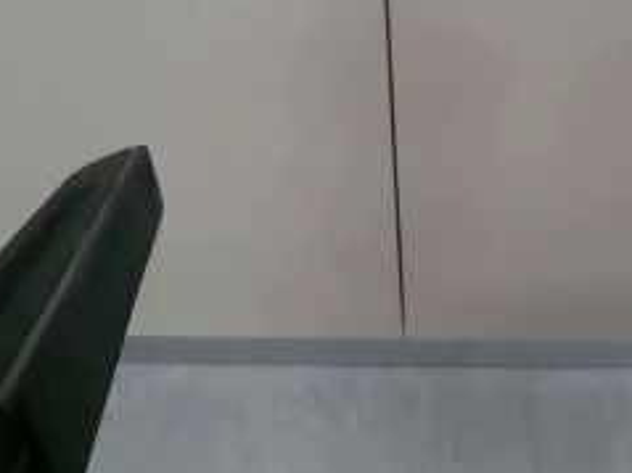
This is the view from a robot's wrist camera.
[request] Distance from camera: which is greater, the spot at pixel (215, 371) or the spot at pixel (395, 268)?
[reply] the spot at pixel (215, 371)
